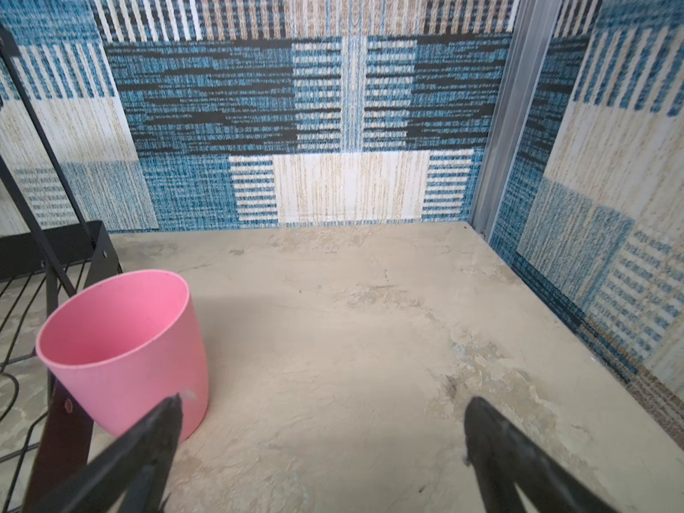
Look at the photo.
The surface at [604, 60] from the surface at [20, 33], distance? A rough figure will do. 697 millimetres
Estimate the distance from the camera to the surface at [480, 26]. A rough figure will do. 396 millimetres
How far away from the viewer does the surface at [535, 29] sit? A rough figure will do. 387 millimetres
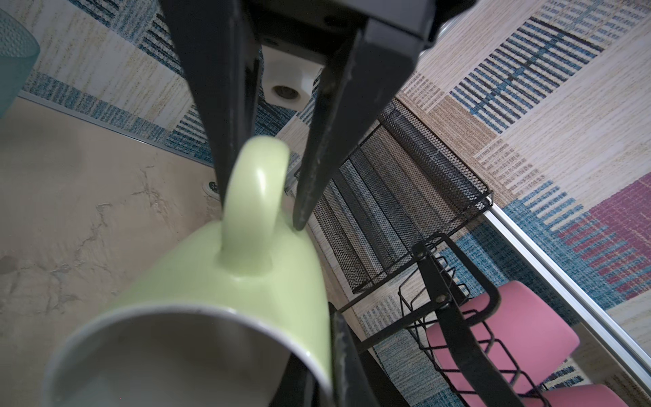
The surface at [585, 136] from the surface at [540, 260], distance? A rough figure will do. 244 millimetres
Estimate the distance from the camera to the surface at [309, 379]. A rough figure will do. 66 millimetres
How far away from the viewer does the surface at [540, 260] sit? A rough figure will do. 401 millimetres
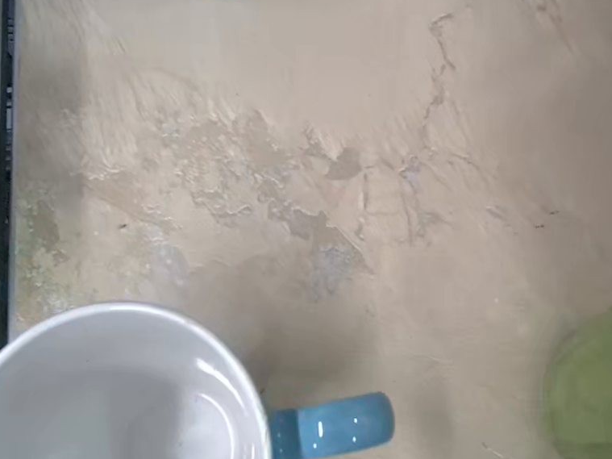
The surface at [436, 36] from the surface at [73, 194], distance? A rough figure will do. 208 millimetres
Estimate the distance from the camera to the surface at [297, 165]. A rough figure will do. 280 millimetres
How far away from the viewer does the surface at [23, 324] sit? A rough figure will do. 252 millimetres
